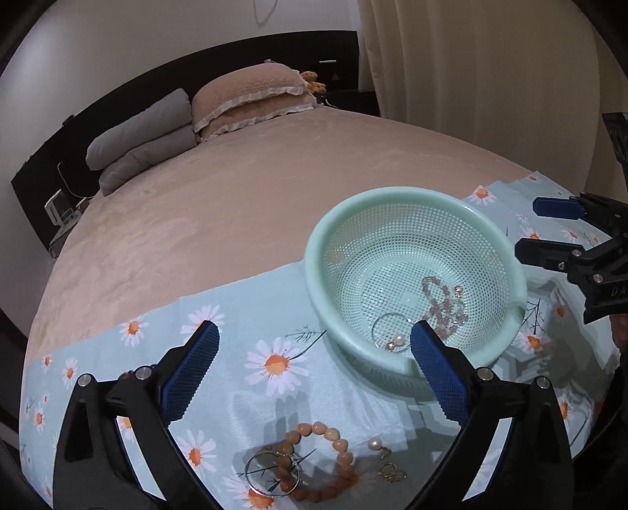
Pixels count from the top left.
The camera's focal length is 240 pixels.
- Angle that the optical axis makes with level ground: 43°
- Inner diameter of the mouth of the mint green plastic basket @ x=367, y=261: 19.5 centimeters
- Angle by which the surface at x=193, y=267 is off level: 2°
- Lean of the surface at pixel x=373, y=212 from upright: 5°
